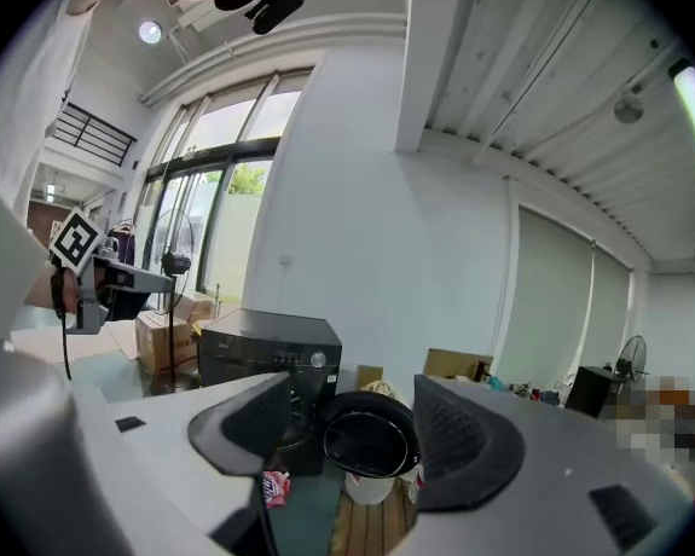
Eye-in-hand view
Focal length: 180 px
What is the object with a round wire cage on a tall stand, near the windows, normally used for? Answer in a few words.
Blowing air to cool people

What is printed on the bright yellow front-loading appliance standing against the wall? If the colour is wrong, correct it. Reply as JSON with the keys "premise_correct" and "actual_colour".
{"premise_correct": false, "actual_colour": "black or dark grey"}

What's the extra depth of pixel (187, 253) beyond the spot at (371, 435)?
roughly 1.49 m

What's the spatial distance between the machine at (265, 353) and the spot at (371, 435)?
roughly 0.54 m

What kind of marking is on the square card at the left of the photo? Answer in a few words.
A black-and-white fiducial marker

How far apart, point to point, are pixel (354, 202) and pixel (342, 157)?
roughly 0.49 m

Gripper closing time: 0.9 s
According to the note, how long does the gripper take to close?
The gripper takes 0.9 s to close.

